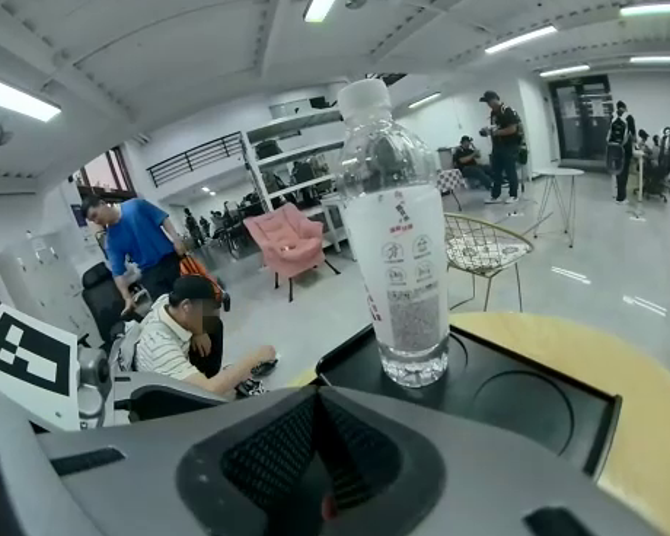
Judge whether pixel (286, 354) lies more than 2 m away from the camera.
nope

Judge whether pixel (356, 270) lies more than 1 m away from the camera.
yep

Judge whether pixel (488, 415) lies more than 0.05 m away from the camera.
yep

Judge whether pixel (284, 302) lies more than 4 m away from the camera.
nope

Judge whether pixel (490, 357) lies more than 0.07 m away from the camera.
yep

